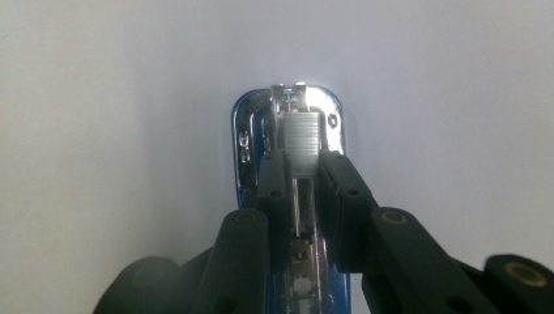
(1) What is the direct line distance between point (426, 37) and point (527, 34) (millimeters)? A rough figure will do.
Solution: I get 53 mm.
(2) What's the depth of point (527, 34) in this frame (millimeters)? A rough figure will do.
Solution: I'd estimate 151 mm.
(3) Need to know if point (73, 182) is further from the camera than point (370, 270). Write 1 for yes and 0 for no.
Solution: 1
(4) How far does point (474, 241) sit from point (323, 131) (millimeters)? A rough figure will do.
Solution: The distance is about 102 mm.
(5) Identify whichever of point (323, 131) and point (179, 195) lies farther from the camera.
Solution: Point (179, 195) is the more distant one.
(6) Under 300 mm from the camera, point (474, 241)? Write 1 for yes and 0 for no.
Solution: 1
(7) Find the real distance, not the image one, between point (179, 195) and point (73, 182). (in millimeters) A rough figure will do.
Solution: Approximately 58 mm.
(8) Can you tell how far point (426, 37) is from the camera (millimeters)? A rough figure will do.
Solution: It's 152 mm away.
